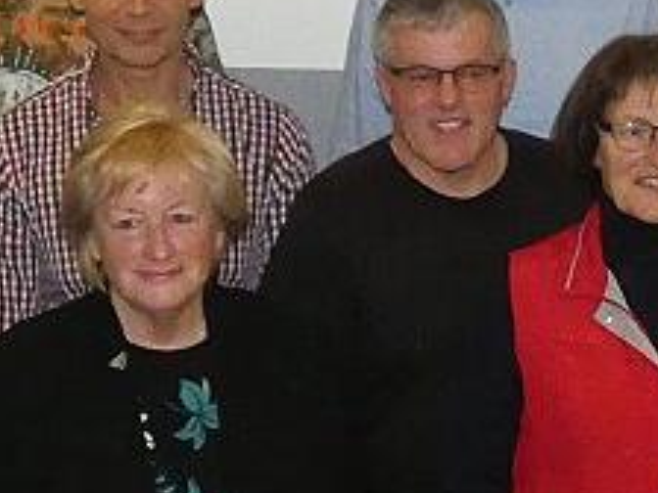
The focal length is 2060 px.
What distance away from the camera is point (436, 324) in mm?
3040

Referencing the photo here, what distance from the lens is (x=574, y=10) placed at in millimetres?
3850

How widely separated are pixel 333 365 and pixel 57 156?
0.70 meters

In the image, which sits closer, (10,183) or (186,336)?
(186,336)

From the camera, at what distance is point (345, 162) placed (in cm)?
319

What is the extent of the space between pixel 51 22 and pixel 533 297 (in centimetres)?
126

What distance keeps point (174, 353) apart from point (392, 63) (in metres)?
0.68

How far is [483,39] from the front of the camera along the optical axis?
308 centimetres

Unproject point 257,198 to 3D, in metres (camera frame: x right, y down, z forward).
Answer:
(-0.11, -0.08, 3.29)

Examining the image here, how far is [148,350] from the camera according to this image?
8.68 ft

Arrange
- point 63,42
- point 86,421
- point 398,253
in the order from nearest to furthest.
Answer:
point 86,421
point 398,253
point 63,42

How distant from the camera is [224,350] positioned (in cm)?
266

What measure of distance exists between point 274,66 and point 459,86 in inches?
56.5

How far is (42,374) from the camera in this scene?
8.58 ft

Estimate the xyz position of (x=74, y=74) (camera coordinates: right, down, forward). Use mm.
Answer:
(-395, -270, 3331)

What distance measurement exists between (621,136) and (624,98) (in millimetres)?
55

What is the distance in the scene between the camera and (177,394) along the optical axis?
2.61 m

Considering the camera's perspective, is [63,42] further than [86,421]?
Yes

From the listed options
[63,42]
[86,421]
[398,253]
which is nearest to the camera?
[86,421]

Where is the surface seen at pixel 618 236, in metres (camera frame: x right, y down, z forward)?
(0.40, -0.01, 2.83)

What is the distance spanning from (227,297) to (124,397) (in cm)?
22

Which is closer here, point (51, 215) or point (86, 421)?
point (86, 421)

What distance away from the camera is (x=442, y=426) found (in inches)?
120
